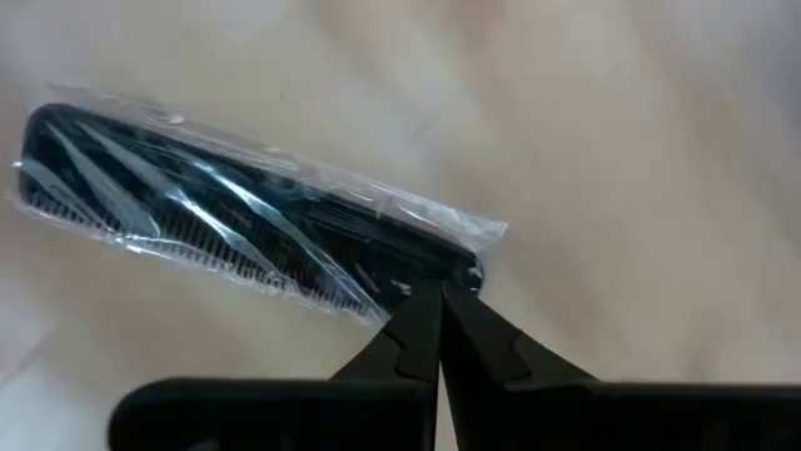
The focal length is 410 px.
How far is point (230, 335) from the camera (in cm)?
11.1
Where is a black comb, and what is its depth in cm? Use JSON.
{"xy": [168, 198], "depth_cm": 10.8}
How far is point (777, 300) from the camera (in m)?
0.115
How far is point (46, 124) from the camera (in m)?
0.106
